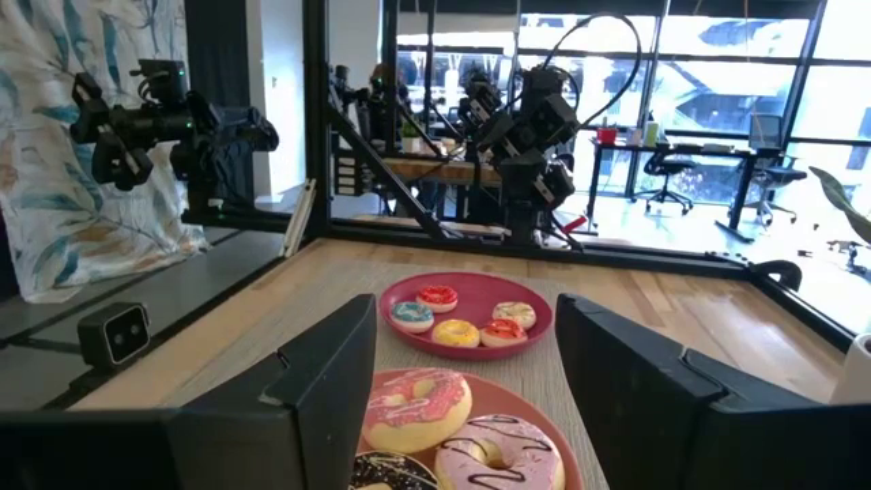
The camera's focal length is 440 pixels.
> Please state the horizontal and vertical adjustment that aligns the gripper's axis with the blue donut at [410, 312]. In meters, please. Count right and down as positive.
-0.037, 0.196
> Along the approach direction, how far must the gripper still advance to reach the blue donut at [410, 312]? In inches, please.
13.9
